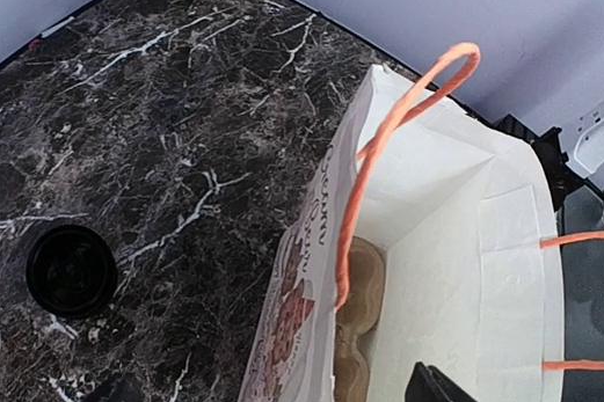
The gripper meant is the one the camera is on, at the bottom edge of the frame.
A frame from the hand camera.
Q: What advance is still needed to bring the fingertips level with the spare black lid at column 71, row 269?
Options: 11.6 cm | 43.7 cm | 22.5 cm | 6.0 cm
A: 22.5 cm
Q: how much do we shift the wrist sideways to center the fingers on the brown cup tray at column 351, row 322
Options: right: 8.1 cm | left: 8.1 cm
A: right: 8.1 cm
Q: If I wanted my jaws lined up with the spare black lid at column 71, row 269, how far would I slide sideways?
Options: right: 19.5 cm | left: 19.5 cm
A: left: 19.5 cm
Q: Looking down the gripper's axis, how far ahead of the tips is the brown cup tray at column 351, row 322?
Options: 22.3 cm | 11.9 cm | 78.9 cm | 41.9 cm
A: 22.3 cm
